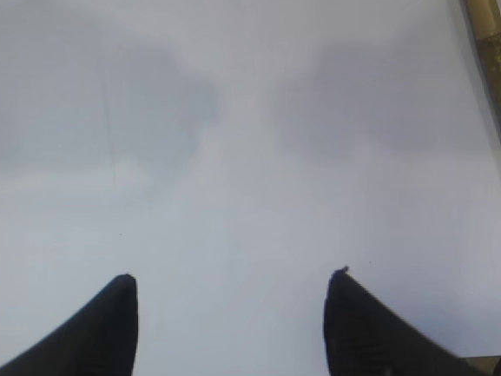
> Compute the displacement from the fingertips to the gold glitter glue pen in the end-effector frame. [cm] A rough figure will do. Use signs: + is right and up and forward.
13, 7, 13
